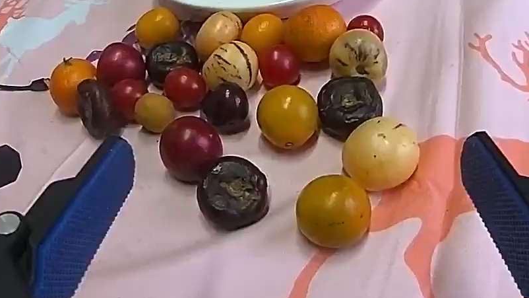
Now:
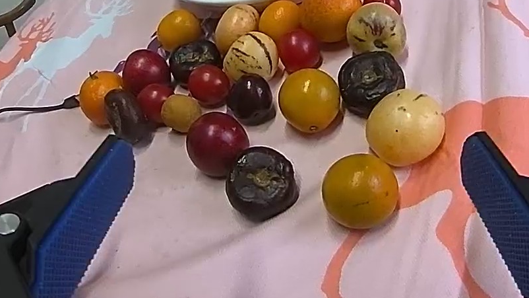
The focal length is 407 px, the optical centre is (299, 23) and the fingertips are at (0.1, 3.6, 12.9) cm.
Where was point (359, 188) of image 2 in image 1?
[335, 207]
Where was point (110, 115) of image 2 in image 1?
[81, 104]
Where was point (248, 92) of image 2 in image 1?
[226, 101]
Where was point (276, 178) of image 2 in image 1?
[250, 190]
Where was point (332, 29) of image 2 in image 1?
[316, 49]
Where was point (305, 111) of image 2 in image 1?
[283, 126]
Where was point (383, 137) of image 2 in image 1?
[360, 161]
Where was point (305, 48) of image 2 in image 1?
[286, 64]
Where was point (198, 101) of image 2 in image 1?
[172, 102]
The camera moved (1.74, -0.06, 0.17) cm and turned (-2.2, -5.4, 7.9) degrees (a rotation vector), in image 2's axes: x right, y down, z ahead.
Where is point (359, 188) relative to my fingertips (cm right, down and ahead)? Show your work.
Same point in image 1: (335, 207)
Lens distortion: large, but it has little effect on this depth
Without the rotation = (335, 207) rotated by (2.2, 5.4, -7.9) degrees = (397, 182)
Disparity in x = 397 - 359 = 38 px
Pixels from centre = 397 - 299 = 98 px
Depth = (focal length × move right - pixels from centre × move ahead) / disparity = (407 × 1.74 - 98 × 0.17) / 38 = (708.18 - 16.66) / 38 = 691.52 / 38 = 18.2 cm
Right of the camera ≈ 2.9 cm
Down from the camera ≈ 7.9 cm
Offset = (right, down, depth) - fingertips = (2.9, 7.9, 18.2) - (0.1, 3.6, 12.9) = (2.8, 4.3, 5.3) cm
Would the fingertips close on that exact spot? no
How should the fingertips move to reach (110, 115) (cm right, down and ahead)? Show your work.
Same point in image 1: (81, 104)
Lens distortion: too large to triangulate
Depth by eye ≈ 26.9 cm
Right of the camera ≈ -13.8 cm
Down from the camera ≈ 6.7 cm
Offset = (right, down, depth) - fingertips = (-13.8, 6.7, 26.9) - (0.1, 3.6, 12.9) = (-13.9, 3.1, 14.0) cm
Would the fingertips close on that exact spot? no
